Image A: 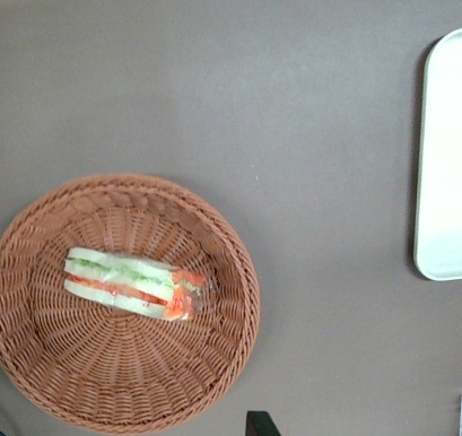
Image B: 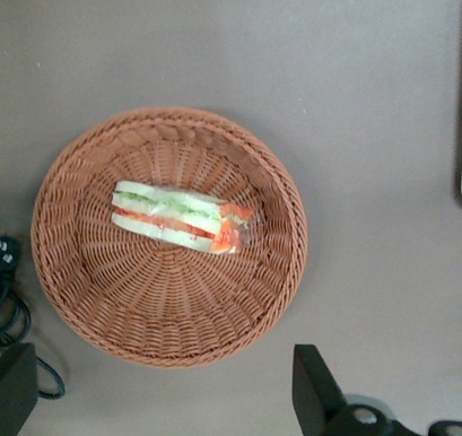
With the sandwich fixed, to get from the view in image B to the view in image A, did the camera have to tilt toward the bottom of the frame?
No

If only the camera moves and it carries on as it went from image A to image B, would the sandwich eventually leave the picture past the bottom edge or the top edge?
The top edge

